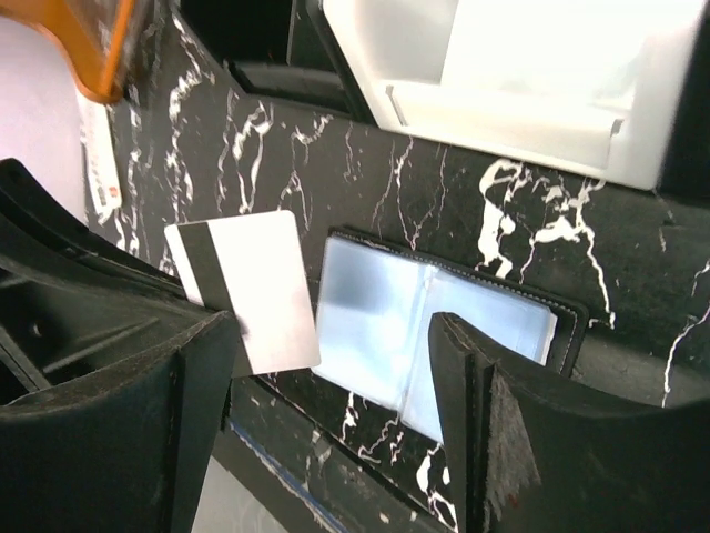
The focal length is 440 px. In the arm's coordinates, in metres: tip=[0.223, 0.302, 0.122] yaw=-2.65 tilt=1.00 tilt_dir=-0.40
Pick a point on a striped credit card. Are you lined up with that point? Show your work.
Striped credit card: pixel (237, 263)
Where the gripper would land if it went straight down: (471, 281)
Offset right in the picture ≈ -0.059 m
Offset up in the picture ≈ 0.013 m
Picture right, in the arm's axes = (cos(yaw), sin(yaw)) = (cos(-2.65), sin(-2.65)) = (-0.882, -0.472)
Picture up, in the arm's axes = (-sin(yaw), cos(yaw)) = (0.472, -0.882)
Move = offset right × picture right + offset up × picture up = -0.059 × (-0.882, -0.472) + 0.013 × (0.472, -0.882) = (0.058, 0.016) m
New position = tip + move = (0.223, 0.302) + (0.058, 0.016) = (0.281, 0.318) m
Length of the move = √(0.058² + 0.016²) = 0.060 m
Lined up (within 0.02 m)? 0.060 ≥ 0.02, so no
